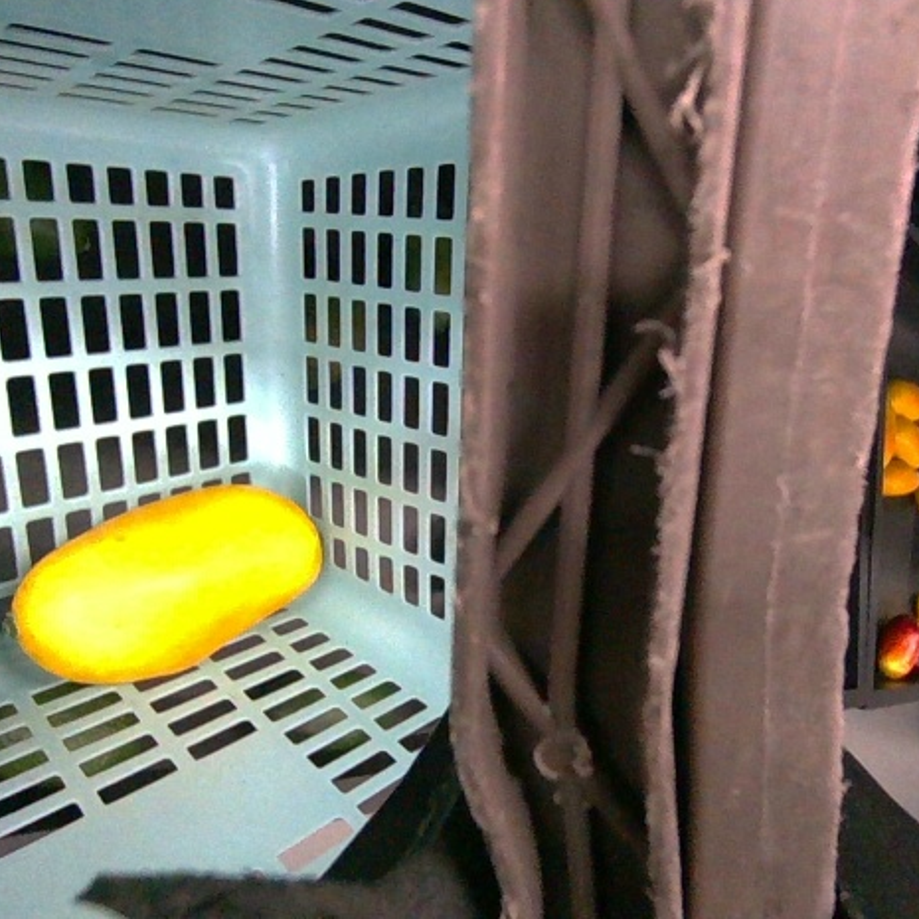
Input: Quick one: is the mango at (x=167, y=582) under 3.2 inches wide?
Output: yes
